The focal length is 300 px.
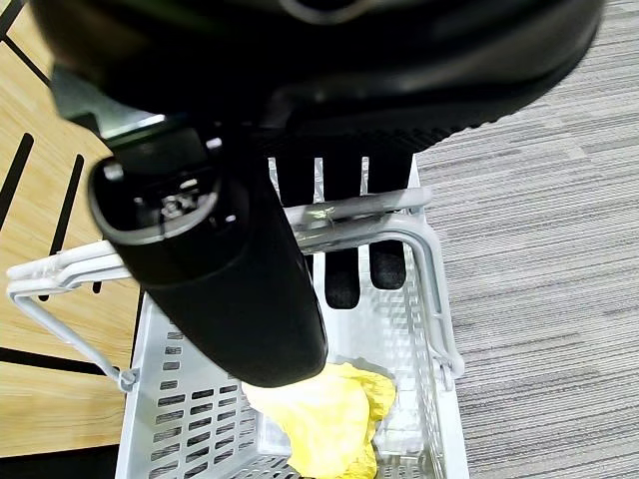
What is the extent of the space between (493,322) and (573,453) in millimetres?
226

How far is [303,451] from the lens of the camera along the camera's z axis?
328mm

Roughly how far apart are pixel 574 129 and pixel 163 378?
1.04m

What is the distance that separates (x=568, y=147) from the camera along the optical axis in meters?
0.76

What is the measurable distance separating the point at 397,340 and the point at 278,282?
0.40 metres

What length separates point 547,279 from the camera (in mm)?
609

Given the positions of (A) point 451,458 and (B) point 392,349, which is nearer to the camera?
(A) point 451,458

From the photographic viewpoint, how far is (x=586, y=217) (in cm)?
66.0

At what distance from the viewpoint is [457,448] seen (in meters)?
0.19

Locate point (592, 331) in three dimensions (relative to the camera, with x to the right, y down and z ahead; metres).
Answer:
(0.504, 0.153, 0.552)

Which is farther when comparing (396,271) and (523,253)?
(523,253)

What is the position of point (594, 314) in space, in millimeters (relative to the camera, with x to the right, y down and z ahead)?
(520, 125, 565)

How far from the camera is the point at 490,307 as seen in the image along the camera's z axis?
59.8cm

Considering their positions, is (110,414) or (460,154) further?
(460,154)

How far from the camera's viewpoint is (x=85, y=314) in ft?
1.63

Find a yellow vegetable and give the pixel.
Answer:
[325,423]

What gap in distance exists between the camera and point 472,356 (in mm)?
562

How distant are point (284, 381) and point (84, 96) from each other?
0.09 meters
